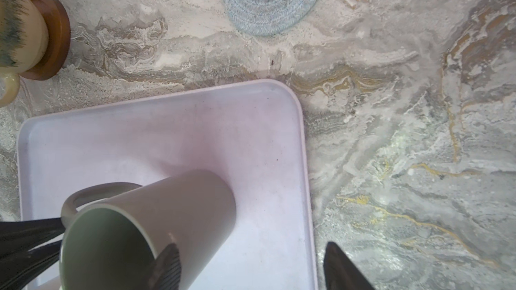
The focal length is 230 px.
Operator: After exchanging the two side halves of this picture, would the right half contain the part of the dark wooden coaster at <49, 6>?
Robot: yes
Operator: Suppose a toy car drives from the dark wooden coaster at <49, 6> straight to the photo's right side. Does it have to cross the middle of the photo?
Robot: yes
